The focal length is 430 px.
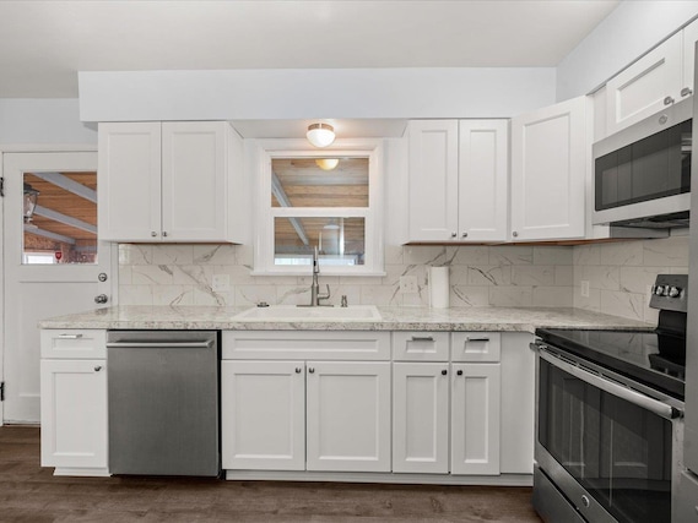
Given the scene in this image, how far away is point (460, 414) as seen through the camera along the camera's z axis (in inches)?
88.0

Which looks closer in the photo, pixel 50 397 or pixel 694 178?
pixel 694 178

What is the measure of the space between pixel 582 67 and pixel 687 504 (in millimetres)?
2065

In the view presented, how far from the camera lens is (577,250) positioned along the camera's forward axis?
2.86m

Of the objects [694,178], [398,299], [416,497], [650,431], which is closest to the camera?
[694,178]

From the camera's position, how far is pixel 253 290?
2962 millimetres

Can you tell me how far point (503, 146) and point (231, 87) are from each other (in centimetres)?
166

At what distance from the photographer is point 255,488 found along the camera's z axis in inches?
89.6

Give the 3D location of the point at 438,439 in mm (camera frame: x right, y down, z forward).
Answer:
(464, 923, 2245)

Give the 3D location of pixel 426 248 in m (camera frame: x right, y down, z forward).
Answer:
(0.52, -0.09, 2.93)

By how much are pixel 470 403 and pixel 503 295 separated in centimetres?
94

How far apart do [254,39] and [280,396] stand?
188 cm

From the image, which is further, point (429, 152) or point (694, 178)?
point (429, 152)

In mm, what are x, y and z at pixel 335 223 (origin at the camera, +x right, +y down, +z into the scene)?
(-95, -265, 3003)

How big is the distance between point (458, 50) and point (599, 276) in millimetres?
1553

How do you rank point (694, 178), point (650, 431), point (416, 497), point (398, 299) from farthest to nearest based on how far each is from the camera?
point (398, 299)
point (416, 497)
point (650, 431)
point (694, 178)

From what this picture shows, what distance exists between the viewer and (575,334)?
1.84 m

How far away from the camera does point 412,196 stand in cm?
258

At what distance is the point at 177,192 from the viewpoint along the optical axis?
8.48ft

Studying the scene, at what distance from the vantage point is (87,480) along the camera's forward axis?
234 centimetres

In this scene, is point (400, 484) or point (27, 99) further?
point (27, 99)

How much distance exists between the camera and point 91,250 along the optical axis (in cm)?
309

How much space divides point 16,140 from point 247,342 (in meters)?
2.41
